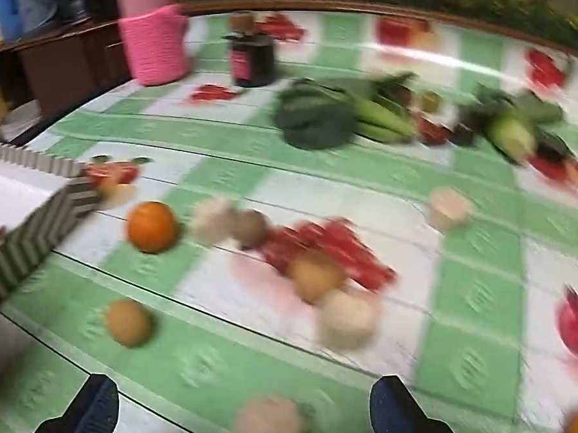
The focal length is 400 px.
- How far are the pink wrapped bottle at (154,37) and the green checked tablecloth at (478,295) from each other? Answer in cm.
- Between the pink wrapped bottle at (154,37) and the green checked tablecloth at (478,295), the distance is 45.5 centimeters.
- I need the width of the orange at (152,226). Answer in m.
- The orange at (152,226) has a width of 0.033 meters.
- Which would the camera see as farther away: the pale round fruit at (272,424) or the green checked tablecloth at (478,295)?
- Out of the pale round fruit at (272,424) and the green checked tablecloth at (478,295), the one further from the camera is the green checked tablecloth.
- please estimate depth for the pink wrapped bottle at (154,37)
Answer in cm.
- The pink wrapped bottle at (154,37) sits 42.7 centimeters from the camera.
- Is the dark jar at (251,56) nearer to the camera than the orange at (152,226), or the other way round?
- Of the two, the orange at (152,226) and the dark jar at (251,56), the one nearest the camera is the orange.
